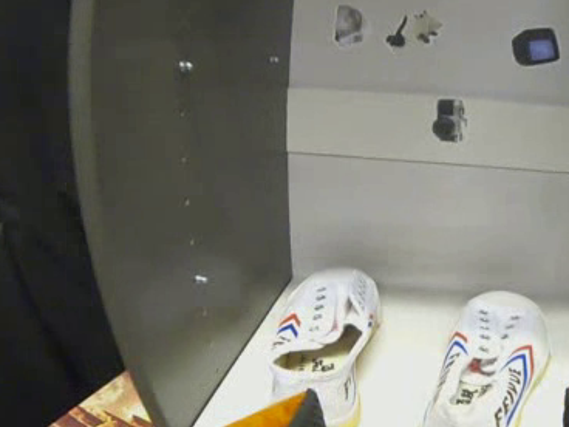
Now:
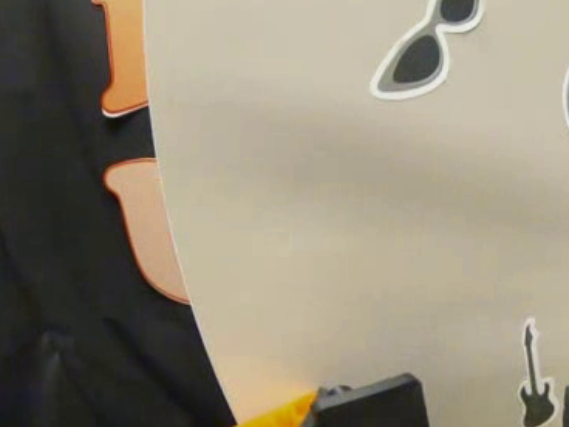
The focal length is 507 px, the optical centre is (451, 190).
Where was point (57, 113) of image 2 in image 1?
out of view
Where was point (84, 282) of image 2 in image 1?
[39, 153]
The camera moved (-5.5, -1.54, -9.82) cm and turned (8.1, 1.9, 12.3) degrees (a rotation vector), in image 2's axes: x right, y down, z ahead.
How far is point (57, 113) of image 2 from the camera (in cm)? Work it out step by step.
In image 1: out of view, so can't triangulate
Depth by eye ≈ 69.5 cm
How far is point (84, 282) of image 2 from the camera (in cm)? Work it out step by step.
In image 1: (39, 153)
Lens distortion: too large to triangulate
Depth by eye ≈ 70.6 cm
